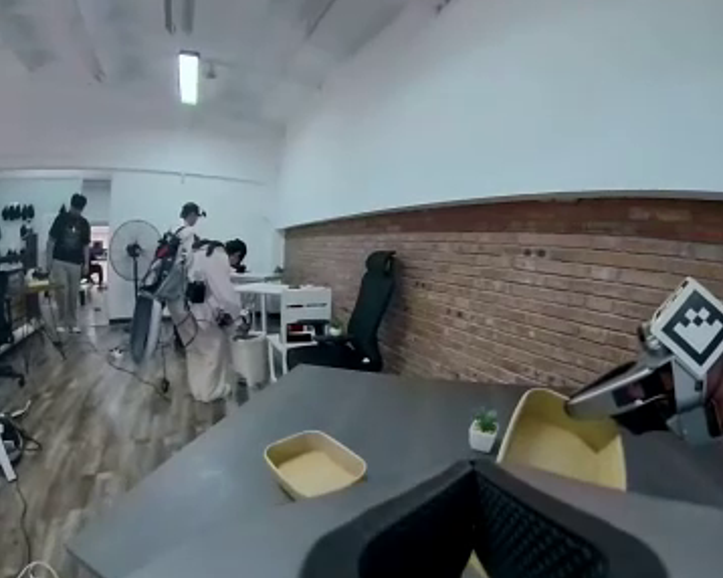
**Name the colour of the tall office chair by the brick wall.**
Black

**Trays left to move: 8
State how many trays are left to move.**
8 trays

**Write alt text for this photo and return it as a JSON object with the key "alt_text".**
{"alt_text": "Wide-angle view of a workshop with a robotic gripper over a grey table, a small potted plant, and people standing in the background near a brick wall."}

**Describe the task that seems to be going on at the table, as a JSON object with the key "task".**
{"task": "Gripping or moving a shallow tray on a table"}

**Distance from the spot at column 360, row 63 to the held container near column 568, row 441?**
Just about 3248 mm.

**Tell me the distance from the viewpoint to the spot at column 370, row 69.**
Its depth is about 2371 mm.

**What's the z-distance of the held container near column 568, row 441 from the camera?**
Roughly 254 mm from the viewpoint.

